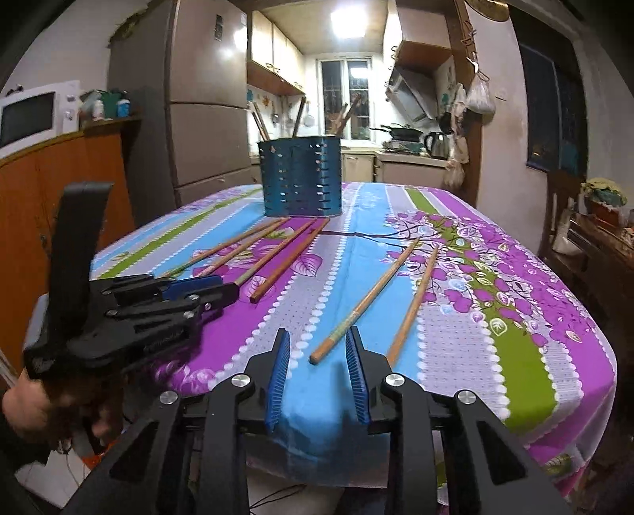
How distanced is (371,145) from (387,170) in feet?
6.322

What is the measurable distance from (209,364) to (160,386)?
41 mm

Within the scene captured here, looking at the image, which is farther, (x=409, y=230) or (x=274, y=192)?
(x=274, y=192)

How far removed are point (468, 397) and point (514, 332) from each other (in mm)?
131

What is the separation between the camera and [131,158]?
796 millimetres

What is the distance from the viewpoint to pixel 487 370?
0.117 m

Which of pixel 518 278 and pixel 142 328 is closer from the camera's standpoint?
pixel 142 328

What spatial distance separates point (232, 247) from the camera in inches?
12.36

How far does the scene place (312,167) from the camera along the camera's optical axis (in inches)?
14.74

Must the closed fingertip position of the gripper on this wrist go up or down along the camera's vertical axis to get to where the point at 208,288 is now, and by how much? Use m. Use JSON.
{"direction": "up", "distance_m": 0.022}

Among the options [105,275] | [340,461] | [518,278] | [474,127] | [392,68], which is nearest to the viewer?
[340,461]

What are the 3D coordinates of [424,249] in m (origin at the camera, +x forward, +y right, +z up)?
(0.278, 0.133, 0.025)

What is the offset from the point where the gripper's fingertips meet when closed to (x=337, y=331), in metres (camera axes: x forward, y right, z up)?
(0.030, 0.014, -0.005)

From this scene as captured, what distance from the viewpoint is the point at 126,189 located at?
75.4 cm

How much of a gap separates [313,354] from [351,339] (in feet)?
0.138

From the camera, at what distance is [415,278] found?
0.727ft

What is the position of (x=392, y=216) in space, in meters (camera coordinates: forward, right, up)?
(0.398, 0.132, 0.093)

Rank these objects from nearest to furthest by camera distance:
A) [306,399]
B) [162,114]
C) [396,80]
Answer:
[306,399], [162,114], [396,80]

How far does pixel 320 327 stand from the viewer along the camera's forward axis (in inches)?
6.73

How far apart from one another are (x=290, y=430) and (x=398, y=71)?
2411 mm

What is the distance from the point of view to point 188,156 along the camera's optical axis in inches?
31.62

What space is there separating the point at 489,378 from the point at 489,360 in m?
0.017

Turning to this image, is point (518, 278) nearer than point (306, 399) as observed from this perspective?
No

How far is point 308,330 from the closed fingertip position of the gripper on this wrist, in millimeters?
41

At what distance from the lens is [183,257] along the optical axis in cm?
29.7

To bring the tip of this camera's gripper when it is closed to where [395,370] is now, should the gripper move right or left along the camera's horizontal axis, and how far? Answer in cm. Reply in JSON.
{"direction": "right", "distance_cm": 4.6}

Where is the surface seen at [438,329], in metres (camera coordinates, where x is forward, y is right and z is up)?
(0.158, 0.089, -0.043)
